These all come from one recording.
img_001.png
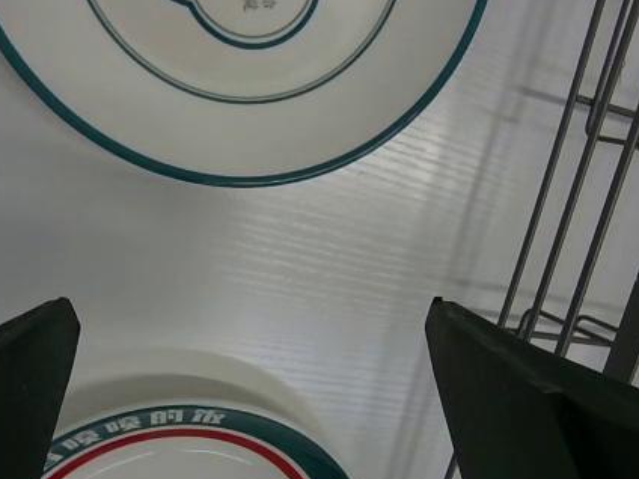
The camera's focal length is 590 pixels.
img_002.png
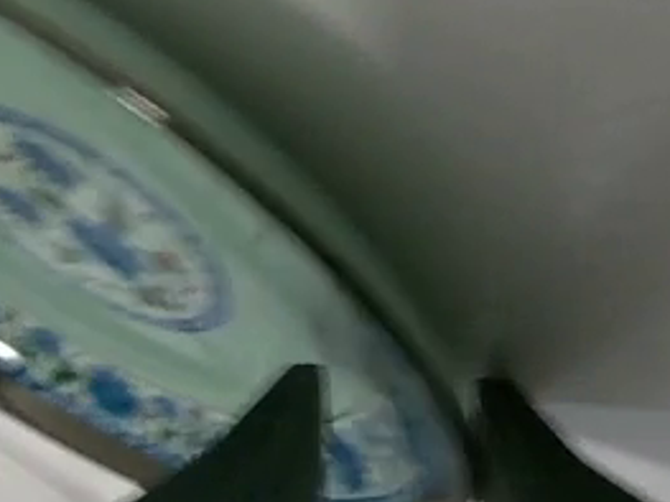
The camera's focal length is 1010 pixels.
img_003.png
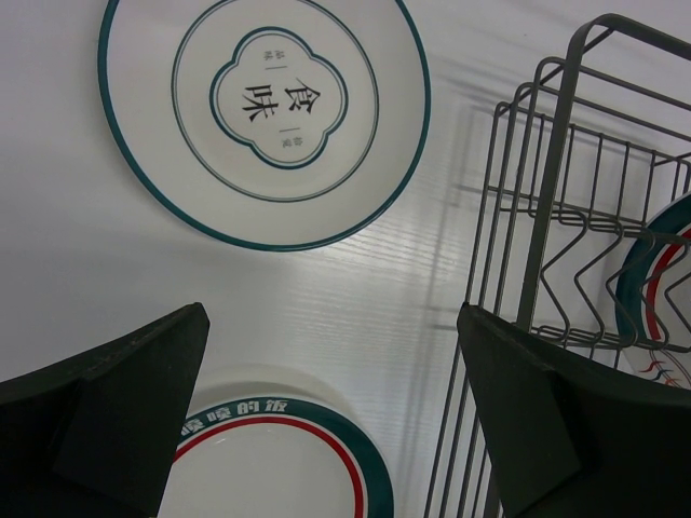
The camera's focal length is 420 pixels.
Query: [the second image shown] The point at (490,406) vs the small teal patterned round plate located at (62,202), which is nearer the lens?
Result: the point at (490,406)
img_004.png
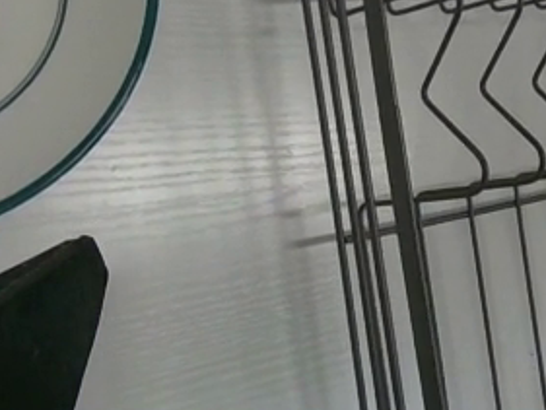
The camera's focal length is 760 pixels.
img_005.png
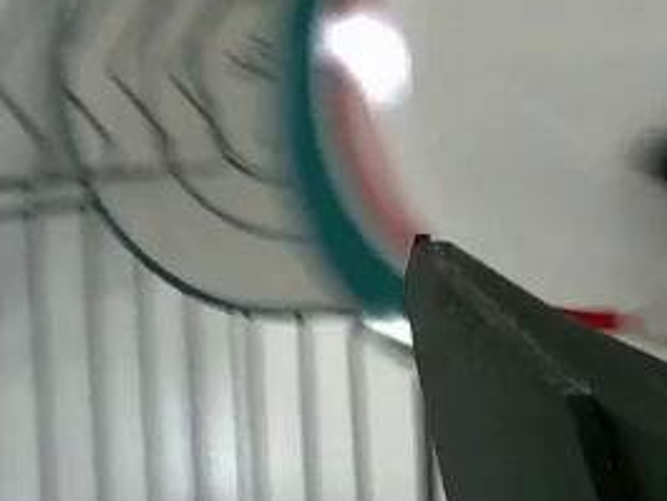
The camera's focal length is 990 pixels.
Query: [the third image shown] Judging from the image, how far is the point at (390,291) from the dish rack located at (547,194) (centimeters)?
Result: 13.1 cm
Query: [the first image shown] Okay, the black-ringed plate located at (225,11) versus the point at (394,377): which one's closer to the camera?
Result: the black-ringed plate located at (225,11)
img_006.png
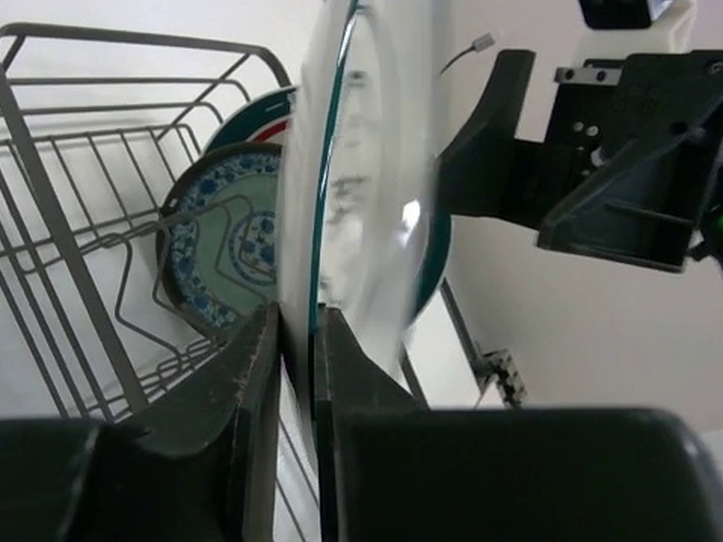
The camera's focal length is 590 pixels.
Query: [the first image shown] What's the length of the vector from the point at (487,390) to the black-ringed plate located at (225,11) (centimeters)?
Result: 17.8 cm
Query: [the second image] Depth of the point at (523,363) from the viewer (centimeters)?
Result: 13.3 cm
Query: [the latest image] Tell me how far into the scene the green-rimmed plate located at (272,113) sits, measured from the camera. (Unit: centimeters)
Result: 42.4 cm
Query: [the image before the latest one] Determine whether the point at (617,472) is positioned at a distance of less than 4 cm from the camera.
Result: no
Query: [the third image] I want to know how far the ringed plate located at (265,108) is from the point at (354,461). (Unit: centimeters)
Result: 25.0 cm
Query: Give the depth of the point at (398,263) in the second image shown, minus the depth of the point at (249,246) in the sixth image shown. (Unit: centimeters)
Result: -29.7 cm
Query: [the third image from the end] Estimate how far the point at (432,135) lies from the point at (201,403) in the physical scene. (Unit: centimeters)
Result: 16.2 cm
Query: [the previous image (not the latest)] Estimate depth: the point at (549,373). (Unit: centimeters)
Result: 9.5 cm
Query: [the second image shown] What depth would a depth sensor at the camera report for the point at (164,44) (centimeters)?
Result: 11.2 cm
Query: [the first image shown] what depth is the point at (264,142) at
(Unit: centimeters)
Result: 23.4 cm
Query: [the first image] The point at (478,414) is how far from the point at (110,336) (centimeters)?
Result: 17.8 cm
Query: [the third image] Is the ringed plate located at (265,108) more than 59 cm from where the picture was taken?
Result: no
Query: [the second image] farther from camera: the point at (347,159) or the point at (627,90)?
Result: the point at (347,159)
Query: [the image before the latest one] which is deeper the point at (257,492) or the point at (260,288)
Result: the point at (257,492)
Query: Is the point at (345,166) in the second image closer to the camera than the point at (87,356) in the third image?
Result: no
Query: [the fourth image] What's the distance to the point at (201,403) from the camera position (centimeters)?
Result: 31.6 cm
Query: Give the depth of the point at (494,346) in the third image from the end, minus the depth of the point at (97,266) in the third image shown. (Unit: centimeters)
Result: 12.3 cm
